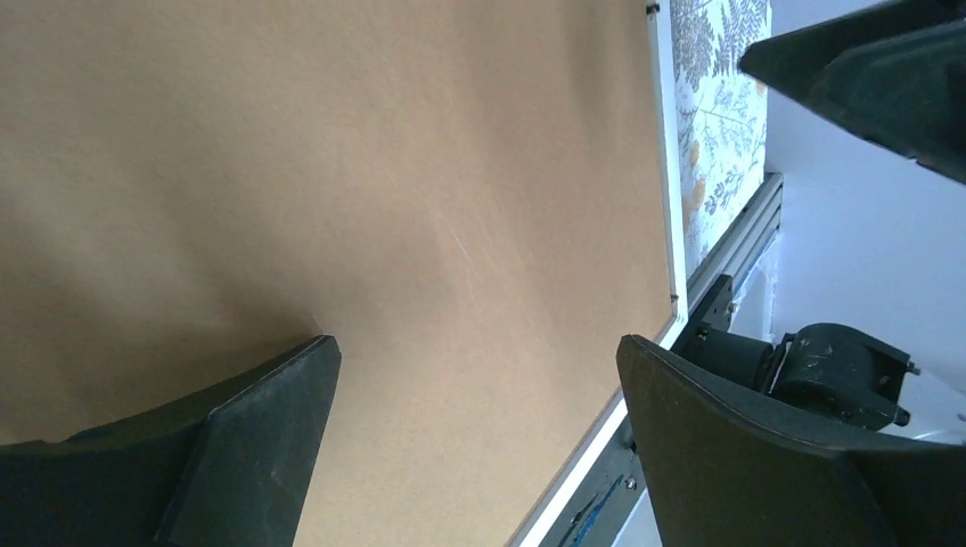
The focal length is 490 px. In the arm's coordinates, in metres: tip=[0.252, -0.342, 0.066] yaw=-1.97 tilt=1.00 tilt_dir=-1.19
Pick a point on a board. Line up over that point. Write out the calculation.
Board: pixel (360, 170)
Going straight down, the gripper lands at: (403, 315)
Offset right in the picture: about -0.015 m
Offset up in the picture: about 0.050 m
Picture right, in the arm's axes = (cos(yaw), sin(yaw)) = (cos(-1.97), sin(-1.97)) = (-0.389, -0.921)
Picture up, in the arm's axes = (-sin(yaw), cos(yaw)) = (0.921, -0.389)
Move = offset right * picture right + offset up * picture up = -0.015 * (-0.389, -0.921) + 0.050 * (0.921, -0.389) = (0.052, -0.006) m
New position = tip + move = (0.252, -0.342) + (0.052, -0.006) = (0.304, -0.348) m
Distance to move = sqrt(0.052^2 + (-0.006)^2) = 0.052 m
Already lined up (within 0.02 m)? 0.052 >= 0.02, so no
